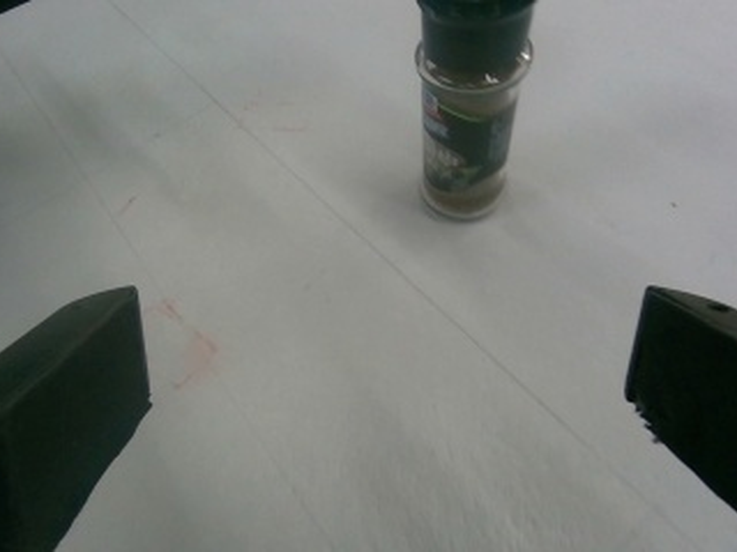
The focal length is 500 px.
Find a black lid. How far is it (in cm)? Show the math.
Position in the image: (475, 28)
Opposite edges: (424, 35), (526, 35)
Span in the image = 526 − 424 = 102 px
Physical span ≈ 3.3 cm
Depth = focal length × physical span ÷ span in the image = 500 × 3.3 ÷ 102 = 16.2 cm
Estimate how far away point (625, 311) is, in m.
0.203
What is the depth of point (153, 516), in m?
0.188
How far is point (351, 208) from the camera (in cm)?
25.4
